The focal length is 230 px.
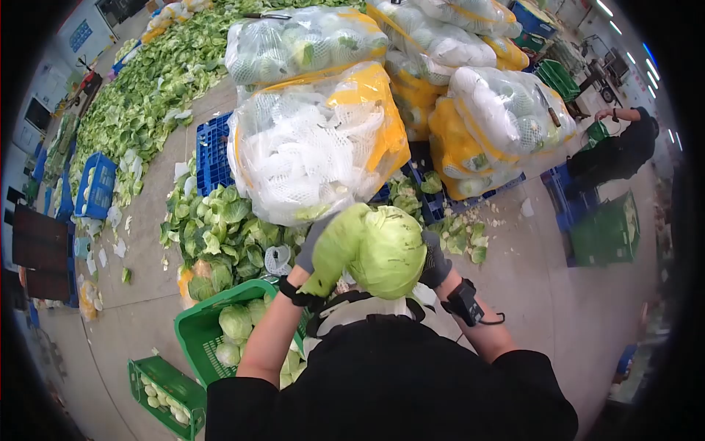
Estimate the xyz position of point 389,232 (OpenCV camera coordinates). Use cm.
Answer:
(5.6, 2.1, 28.1)

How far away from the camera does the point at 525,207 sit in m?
1.571

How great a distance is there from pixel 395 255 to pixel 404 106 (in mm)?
1150

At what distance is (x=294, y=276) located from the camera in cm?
34.5

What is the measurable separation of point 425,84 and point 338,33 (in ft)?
1.648

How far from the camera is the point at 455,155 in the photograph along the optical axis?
993 millimetres

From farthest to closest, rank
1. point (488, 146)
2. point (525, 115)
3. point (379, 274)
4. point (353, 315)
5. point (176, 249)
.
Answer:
point (176, 249) → point (488, 146) → point (525, 115) → point (353, 315) → point (379, 274)

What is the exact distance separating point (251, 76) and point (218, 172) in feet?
2.670

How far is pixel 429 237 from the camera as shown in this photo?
11.76 inches

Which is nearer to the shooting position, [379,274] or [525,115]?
[379,274]

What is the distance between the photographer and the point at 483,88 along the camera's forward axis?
68.9 cm

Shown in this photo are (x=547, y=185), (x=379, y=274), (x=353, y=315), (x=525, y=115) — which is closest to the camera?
(x=379, y=274)

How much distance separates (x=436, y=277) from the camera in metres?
0.341

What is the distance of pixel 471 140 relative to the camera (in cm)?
89.7

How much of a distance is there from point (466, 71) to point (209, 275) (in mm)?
1641

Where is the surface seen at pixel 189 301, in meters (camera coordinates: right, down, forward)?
(-0.876, 0.482, 0.978)

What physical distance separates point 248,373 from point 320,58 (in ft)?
3.260

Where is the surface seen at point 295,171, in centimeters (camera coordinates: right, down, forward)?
(-15.6, -13.9, 68.7)

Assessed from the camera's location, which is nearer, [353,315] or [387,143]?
[353,315]

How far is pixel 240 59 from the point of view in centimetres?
68.3

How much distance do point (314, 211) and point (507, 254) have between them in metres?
1.596

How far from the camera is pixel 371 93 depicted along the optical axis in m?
0.654

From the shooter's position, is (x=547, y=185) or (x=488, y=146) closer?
(x=488, y=146)
